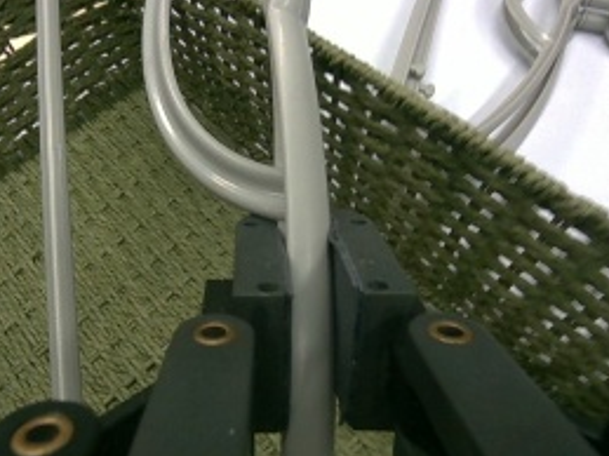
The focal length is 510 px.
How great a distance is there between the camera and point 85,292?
0.274 m

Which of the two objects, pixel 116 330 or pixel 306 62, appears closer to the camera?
pixel 306 62

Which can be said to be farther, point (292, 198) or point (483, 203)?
point (483, 203)

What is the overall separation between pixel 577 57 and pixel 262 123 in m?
0.240

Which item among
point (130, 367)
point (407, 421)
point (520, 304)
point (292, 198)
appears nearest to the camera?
point (407, 421)

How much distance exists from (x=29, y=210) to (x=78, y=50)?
110mm

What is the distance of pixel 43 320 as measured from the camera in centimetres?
26.5

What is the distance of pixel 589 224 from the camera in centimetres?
17.1

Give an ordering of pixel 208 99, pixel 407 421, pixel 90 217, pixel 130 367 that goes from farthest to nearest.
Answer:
pixel 208 99, pixel 90 217, pixel 130 367, pixel 407 421

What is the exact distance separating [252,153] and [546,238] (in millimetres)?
183

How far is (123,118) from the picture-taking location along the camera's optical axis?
0.336m

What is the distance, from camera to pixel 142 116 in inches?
13.24

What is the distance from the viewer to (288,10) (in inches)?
5.06

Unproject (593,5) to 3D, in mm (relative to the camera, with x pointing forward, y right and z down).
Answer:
(372, 202, -157)

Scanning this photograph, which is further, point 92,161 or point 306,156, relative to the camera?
point 92,161

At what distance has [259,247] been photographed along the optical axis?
9.2 centimetres

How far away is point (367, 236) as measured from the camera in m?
0.098

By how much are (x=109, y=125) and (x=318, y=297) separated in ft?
0.936

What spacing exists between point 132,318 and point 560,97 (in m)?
0.308

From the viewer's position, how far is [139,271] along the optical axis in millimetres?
281

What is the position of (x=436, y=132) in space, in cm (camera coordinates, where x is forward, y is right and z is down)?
(19.4, 4.8, -3.5)

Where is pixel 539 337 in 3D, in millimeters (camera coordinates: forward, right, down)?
(226, 99, 46)

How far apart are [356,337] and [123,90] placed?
0.323 m
